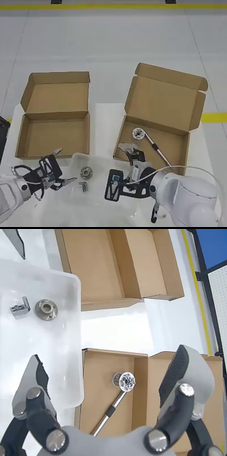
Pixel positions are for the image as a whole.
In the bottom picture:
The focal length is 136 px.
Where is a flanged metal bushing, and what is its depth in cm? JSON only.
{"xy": [46, 310], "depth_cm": 35.3}
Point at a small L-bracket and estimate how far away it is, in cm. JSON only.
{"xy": [19, 308], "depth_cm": 31.9}
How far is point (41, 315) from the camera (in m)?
0.348
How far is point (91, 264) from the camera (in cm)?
43.7
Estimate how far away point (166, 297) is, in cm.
54.4
